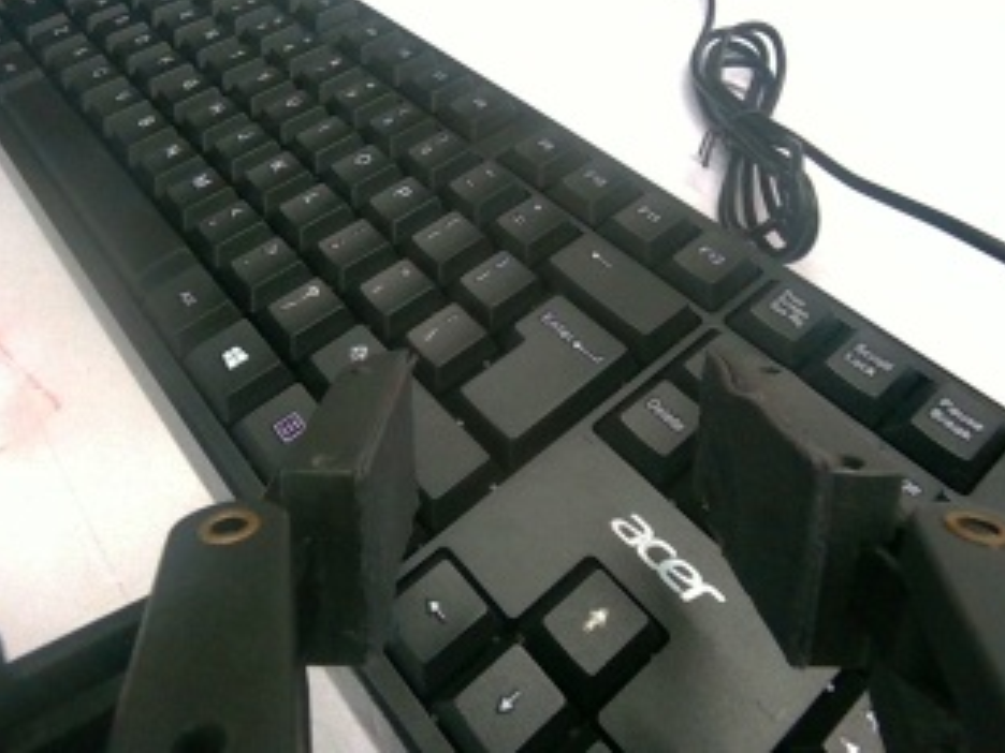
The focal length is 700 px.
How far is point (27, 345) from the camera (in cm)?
18.2
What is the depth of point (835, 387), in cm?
14.3
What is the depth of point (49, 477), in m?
0.16
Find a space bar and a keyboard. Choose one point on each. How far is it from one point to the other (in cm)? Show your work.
Space bar: pixel (133, 233), depth ≈ 18.1 cm
Keyboard: pixel (317, 204), depth ≈ 18.0 cm
Difference in the image plane ≈ 4.8 cm
Depth difference = 18.1 - 18.0 = 0.1 cm
Total distance = √(difference in the image plane² + depth difference²) = √(4.8² + 0.1²) = 4.8 cm
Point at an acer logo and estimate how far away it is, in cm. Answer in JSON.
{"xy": [684, 580], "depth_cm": 12.3}
